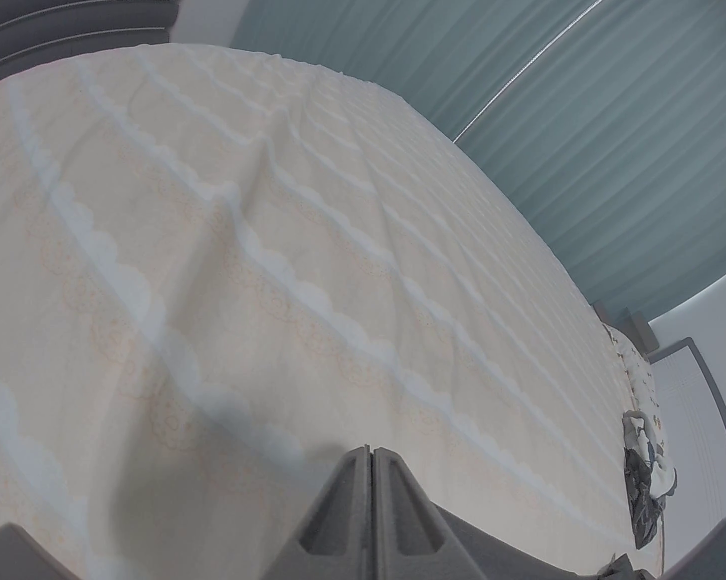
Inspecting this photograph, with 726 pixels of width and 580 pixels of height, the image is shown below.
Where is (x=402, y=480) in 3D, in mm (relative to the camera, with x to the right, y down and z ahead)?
(12, 58, 66)

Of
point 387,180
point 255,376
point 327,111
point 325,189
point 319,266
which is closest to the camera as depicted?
point 255,376

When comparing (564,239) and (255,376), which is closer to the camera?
(255,376)

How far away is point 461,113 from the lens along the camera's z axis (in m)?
1.157

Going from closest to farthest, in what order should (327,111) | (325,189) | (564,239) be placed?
(325,189) < (327,111) < (564,239)

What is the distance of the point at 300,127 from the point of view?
273 millimetres

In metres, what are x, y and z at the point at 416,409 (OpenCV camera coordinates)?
(0.033, 0.073, 0.147)

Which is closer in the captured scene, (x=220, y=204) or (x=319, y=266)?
(x=220, y=204)

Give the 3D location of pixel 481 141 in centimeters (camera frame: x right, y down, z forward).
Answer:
(60.1, -78.3, 118.9)

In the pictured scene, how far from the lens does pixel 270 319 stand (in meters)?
0.129

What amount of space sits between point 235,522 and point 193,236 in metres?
0.127

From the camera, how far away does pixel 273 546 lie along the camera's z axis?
0.070 meters

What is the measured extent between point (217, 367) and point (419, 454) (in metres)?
0.118

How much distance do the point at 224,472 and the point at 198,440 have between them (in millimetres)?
16

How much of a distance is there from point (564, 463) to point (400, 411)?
25.5 cm

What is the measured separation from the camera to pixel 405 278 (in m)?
0.215

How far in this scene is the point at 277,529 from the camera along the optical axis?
0.246 ft

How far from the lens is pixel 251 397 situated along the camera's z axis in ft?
0.337

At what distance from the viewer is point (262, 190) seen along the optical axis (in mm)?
178

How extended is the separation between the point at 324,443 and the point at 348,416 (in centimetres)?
1.9

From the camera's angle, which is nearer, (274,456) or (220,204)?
(274,456)

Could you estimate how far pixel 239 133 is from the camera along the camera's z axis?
21.2cm

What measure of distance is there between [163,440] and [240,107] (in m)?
0.315
